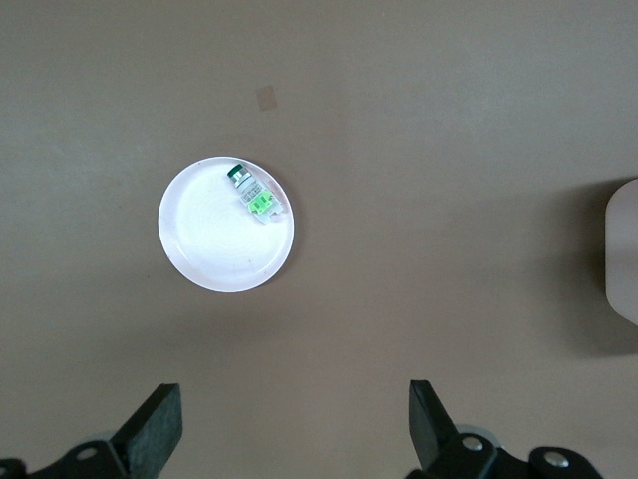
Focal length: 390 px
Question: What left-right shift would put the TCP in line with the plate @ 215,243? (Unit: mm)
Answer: Maybe 140 mm to the left.

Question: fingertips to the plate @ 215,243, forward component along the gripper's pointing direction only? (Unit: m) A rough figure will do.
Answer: The plate @ 215,243 is 0.38 m ahead.

